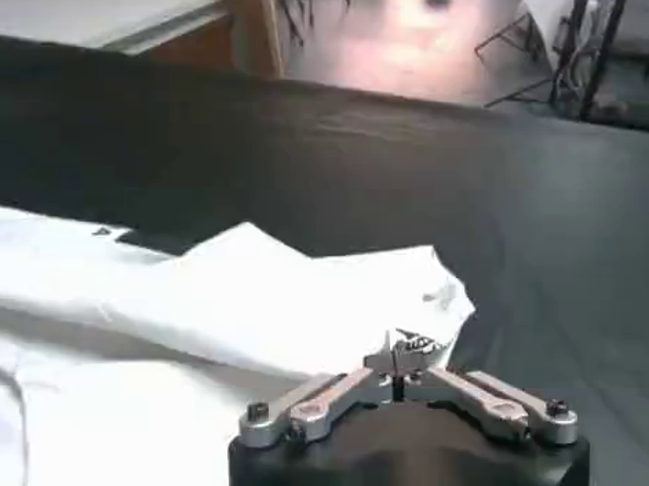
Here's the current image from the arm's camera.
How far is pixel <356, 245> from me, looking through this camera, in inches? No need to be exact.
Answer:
It's about 14 in away.
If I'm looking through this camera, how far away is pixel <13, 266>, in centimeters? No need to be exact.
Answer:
31 cm from the camera.
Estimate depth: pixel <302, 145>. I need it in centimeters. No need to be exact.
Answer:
It's roughly 49 cm from the lens.
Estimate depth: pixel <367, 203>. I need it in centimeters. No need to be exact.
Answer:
It's roughly 40 cm from the lens.
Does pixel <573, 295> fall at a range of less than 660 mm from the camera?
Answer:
Yep
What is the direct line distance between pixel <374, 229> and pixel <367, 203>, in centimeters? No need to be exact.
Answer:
Just about 4 cm.
